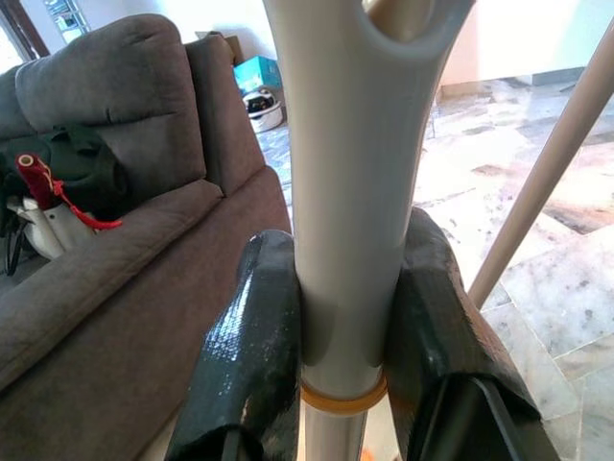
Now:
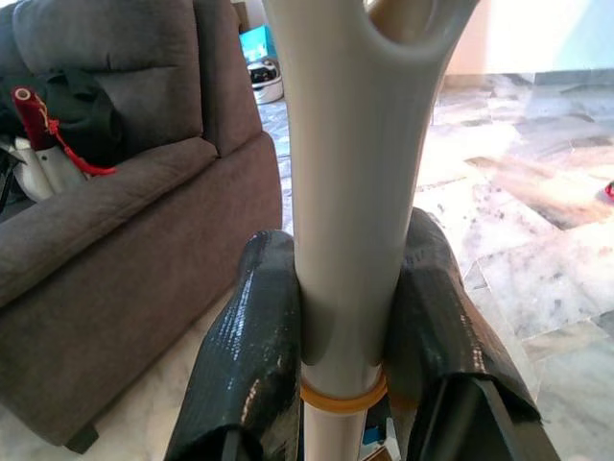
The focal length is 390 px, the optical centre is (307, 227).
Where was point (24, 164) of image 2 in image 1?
[33, 224]
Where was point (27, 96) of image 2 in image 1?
[30, 162]
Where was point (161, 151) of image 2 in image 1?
[166, 198]
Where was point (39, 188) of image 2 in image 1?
[50, 247]
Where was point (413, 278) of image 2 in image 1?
on the gripper
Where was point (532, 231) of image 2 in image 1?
[551, 239]
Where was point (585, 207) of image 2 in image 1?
[604, 208]
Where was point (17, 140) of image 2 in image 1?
[25, 201]
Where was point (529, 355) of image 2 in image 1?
[565, 374]
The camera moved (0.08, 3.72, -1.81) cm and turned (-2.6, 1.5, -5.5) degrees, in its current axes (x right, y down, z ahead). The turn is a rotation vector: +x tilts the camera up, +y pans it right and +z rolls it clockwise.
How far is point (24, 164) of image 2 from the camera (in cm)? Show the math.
Same point in image 1: (33, 224)
Lens distortion: small
With the camera's turn undone = (33, 224) rotated by (2.6, -1.5, 5.5) degrees = (19, 179)
Shift in y = 179 − 164 = 15 px
Pixels from centre = 179 − 227 = -48 px
Depth = (focal length × move down − pixels from centre × move ahead) / shift = (390 × 3.72 − (-48) × (-1.81)) / 15 = (1450.8 − 86.88) / 15 = 1363.92 / 15 = 90.9 cm
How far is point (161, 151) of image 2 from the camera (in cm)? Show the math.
Same point in image 1: (166, 198)
Lens distortion: small
With the camera's turn undone = (166, 198) rotated by (2.6, -1.5, 5.5) degrees = (158, 166)
Shift in y = 166 − 151 = 15 px
Pixels from centre = 166 − 227 = -61 px
Depth = (focal length × move down − pixels from centre × move ahead) / shift = (390 × 3.72 − (-61) × (-1.81)) / 15 = (1450.8 − 110.41) / 15 = 1340.39 / 15 = 89.4 cm
